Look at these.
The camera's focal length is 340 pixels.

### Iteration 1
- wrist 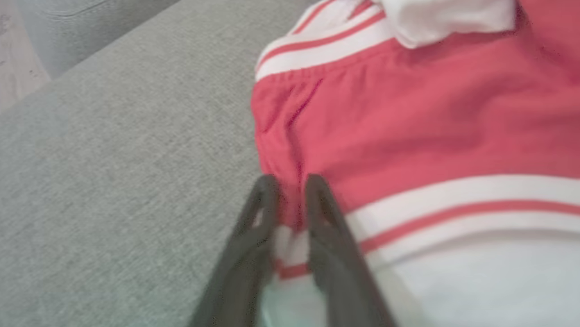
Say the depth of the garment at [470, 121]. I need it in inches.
It's about 4.0 inches away.

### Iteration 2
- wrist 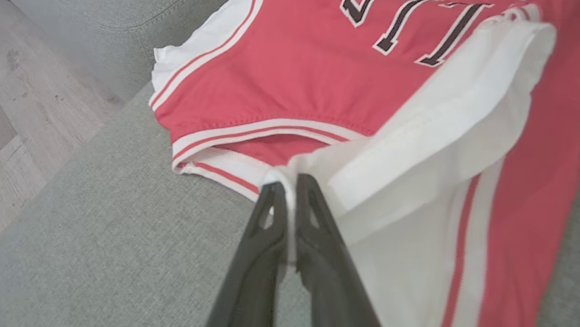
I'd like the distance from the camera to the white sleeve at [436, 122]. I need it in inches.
Maybe 4.5 inches.
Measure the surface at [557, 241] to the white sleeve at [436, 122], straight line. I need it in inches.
Close to 2.9 inches.
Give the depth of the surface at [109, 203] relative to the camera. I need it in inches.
It's roughly 8.6 inches from the lens.
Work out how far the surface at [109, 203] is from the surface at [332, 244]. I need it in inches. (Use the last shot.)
Looks like 7.4 inches.
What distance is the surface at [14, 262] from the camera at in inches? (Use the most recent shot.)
Somewhere near 8.9 inches.
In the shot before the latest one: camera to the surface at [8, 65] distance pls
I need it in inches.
Maybe 34.9 inches.
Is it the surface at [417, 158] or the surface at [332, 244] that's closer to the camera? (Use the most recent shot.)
Going with the surface at [332, 244].
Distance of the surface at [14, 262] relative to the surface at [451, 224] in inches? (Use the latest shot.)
Looks like 10.6 inches.
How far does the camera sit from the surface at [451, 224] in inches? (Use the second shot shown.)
Roughly 5.3 inches.
